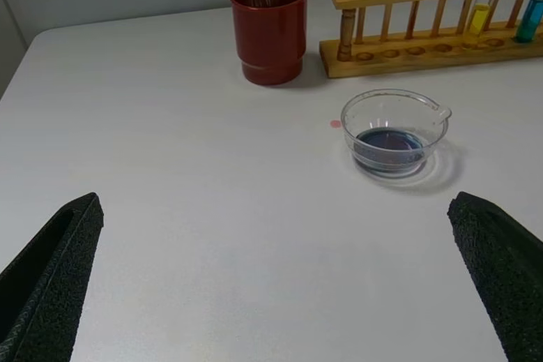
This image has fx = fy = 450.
Point to the dish, then give the depth in cm.
Answer:
(392, 93), 41.2 centimetres
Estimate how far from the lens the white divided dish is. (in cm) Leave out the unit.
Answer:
not in view
